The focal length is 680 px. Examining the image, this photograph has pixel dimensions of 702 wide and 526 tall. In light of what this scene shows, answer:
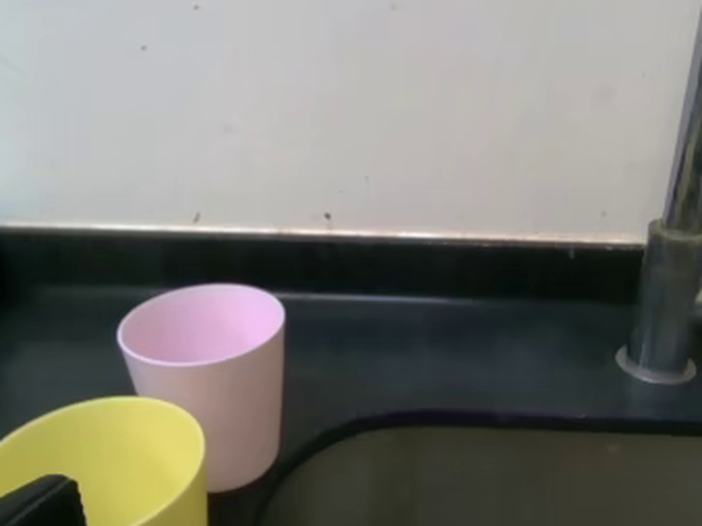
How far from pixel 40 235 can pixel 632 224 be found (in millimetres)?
434

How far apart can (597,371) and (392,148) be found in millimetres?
204

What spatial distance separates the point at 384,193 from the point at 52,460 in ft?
0.969

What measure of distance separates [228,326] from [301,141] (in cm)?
17.8

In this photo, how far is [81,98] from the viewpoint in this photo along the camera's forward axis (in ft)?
1.621

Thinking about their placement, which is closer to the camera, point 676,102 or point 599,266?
point 676,102

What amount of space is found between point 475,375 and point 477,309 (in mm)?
80

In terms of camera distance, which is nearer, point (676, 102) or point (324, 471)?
point (324, 471)

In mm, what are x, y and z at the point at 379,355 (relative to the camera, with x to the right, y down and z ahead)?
(19, 59, 435)

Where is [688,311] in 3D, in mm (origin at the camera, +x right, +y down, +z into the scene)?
(196, 28, 375)

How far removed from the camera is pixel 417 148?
1.547 ft

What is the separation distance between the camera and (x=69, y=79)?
1.608 ft

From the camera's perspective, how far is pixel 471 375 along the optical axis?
410 mm

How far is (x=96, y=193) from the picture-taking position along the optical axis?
52.2cm

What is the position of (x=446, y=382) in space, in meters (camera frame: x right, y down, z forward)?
(0.058, 0.072, 0.405)

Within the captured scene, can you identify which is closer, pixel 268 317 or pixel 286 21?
pixel 268 317

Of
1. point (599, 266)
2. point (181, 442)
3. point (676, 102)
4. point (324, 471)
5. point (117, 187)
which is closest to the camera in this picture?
point (181, 442)

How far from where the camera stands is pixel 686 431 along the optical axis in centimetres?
36.0

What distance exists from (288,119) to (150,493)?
11.15 inches

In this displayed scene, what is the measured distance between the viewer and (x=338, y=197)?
19.49 inches

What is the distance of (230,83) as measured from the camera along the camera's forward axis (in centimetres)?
47.4

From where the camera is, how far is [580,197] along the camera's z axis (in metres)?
0.468

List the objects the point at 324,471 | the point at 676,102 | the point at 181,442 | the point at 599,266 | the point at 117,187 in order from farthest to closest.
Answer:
the point at 117,187 → the point at 599,266 → the point at 676,102 → the point at 324,471 → the point at 181,442
